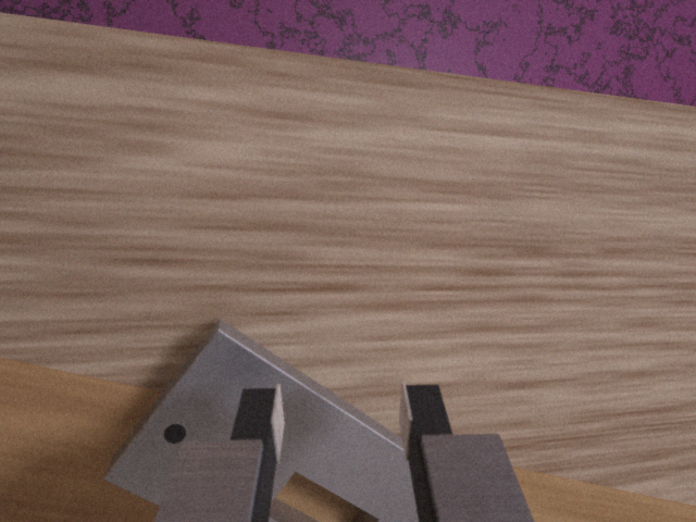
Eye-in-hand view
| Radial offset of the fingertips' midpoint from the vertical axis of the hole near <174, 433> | 2.2 inches |
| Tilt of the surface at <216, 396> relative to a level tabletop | 0° |
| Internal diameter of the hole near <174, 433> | 0.3 inches |
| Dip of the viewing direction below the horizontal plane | 73° |
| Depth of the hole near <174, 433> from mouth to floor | 0.3 inches |
